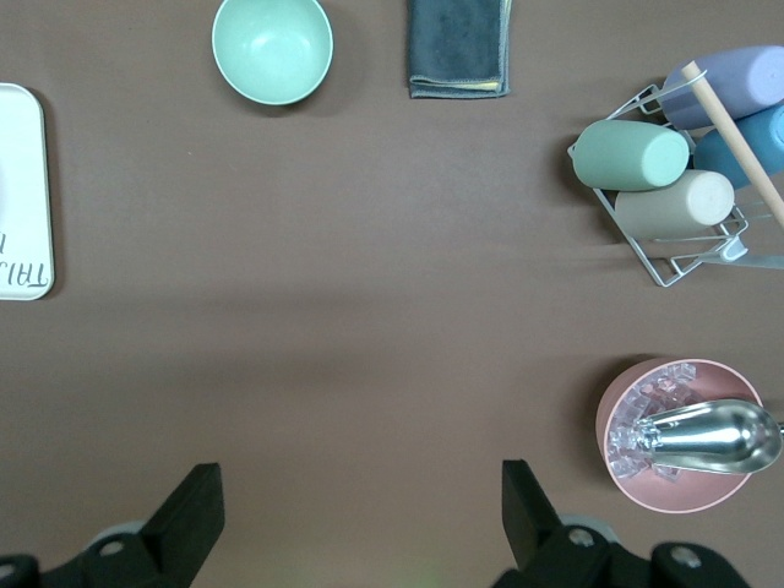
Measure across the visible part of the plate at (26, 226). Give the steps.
Real size ~ 26.3 cm
Edge pixels: (26, 90), (26, 300)
Size in pixels = 300 - 90 = 210 px
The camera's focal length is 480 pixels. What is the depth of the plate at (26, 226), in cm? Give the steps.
Distance = focal length * real size / size in pixels = 480 * 26.3 / 210 = 60.1 cm
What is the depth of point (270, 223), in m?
0.61
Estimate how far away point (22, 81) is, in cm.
58.2
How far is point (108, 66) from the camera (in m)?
0.58
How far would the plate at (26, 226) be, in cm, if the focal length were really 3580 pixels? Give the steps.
Distance = focal length * real size / size in pixels = 3580 * 26.3 / 210 = 448.4 cm
